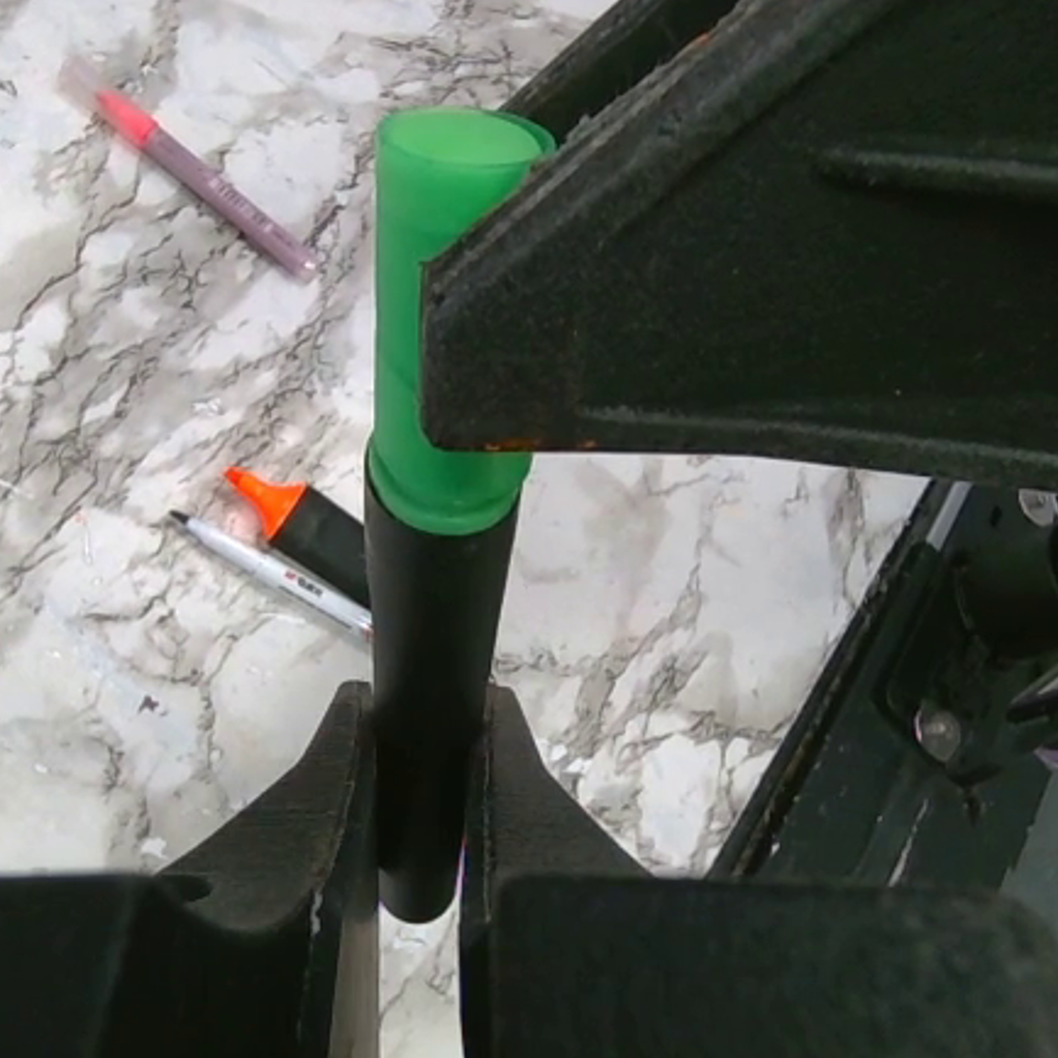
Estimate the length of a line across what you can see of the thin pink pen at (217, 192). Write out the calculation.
True size: about 12.7 cm
Edges: (63, 65), (315, 274)
Size in the image = sqrt((315 - 63)^2 + (274 - 65)^2) = 327 px
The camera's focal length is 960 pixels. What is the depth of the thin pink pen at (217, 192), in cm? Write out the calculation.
Depth = focal length * true size / size in the image = 960 * 12.7 / 327 = 37.3 cm
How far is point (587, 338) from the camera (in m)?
0.08
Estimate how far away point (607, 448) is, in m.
0.08
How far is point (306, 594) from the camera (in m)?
0.35
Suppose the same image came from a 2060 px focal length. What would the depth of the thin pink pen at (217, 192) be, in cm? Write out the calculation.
Depth = focal length * true size / size in the image = 2060 * 12.7 / 327 = 80.0 cm
